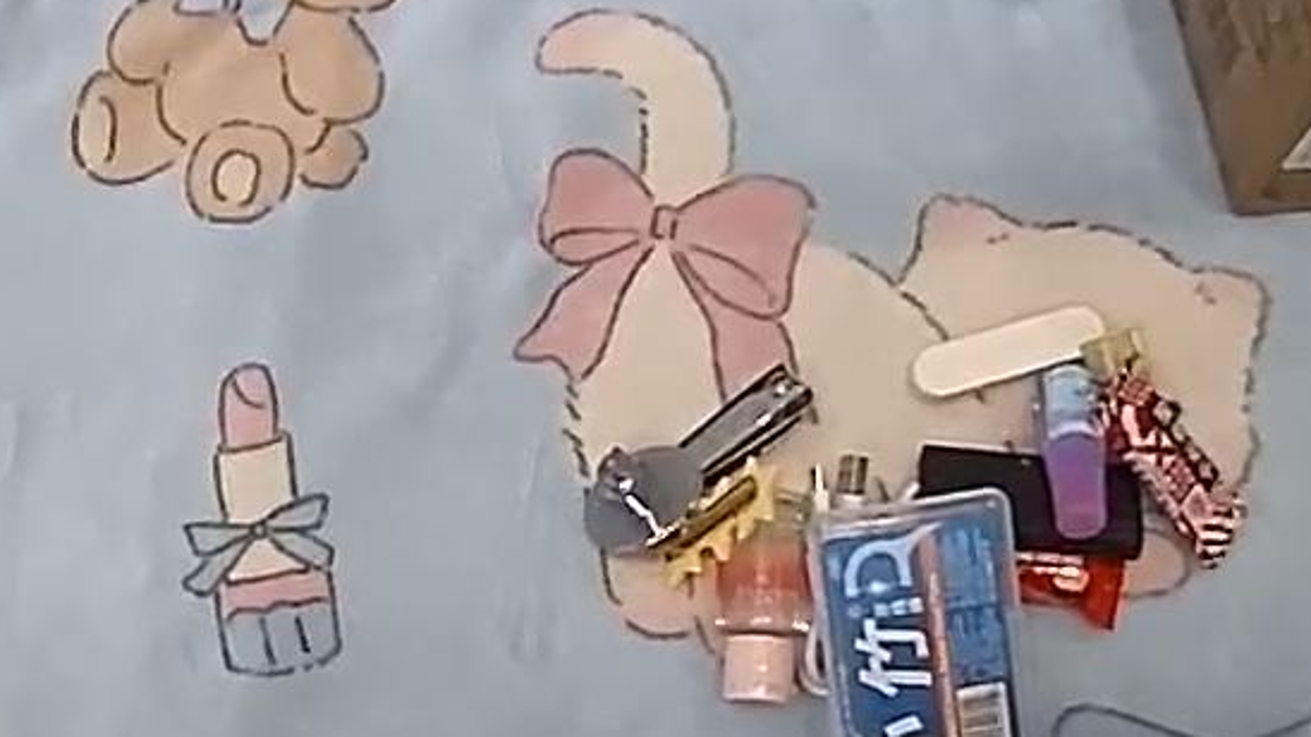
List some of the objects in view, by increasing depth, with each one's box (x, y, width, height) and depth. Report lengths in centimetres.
- purple lighter: [1038, 364, 70, 179]; 41.9 cm
- nail clipper: [584, 364, 232, 194]; 43.5 cm
- white cat: [536, 12, 732, 622]; 46.1 cm

